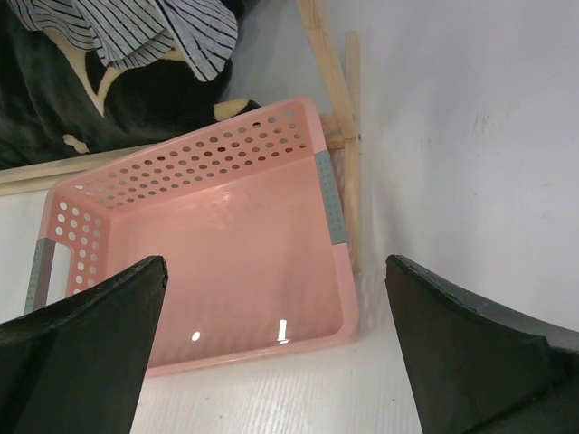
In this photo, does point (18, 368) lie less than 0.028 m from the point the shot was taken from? No
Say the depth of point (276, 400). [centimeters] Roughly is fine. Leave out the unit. 32
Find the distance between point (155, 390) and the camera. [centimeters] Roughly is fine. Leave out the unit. 36
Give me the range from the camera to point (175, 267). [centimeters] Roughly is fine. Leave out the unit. 41
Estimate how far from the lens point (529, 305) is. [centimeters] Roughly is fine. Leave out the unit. 29
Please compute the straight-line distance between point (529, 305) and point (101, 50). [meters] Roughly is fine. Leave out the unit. 0.34
